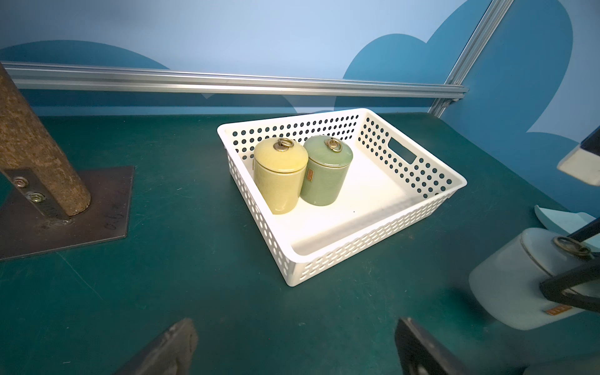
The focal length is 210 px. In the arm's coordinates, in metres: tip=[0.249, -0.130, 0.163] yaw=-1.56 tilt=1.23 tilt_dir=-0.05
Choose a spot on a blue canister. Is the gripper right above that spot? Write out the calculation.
Blue canister: pixel (512, 282)
Going straight down, the gripper lands at: (271, 372)
Gap right in the image ~ 0.248 m
Gap up in the image ~ 0.067 m
Image right, in the arm's axes = (cos(yaw), sin(yaw)) = (cos(-1.56), sin(-1.56)) = (0.011, -1.000)
Image up, in the arm's axes = (-sin(yaw), cos(yaw)) = (1.000, 0.011)
Move = gap right * image right + gap up * image up = 0.248 * (0.011, -1.000) + 0.067 * (1.000, 0.011) = (0.070, -0.247) m
New position = tip + move = (0.249, -0.130) + (0.070, -0.247) = (0.319, -0.377) m
Length of the move = sqrt(0.070**2 + (-0.247)**2) = 0.257 m
Lined up (within 0.02 m)? 0.257 >= 0.02, so no
